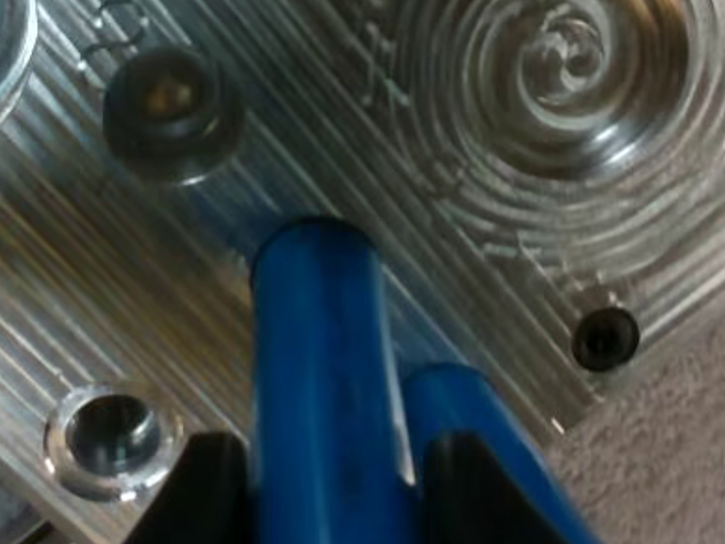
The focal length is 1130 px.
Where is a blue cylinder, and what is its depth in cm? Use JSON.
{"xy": [337, 513], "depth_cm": 9.9}
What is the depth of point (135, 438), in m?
0.162
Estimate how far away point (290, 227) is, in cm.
15.5
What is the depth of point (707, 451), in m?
0.249
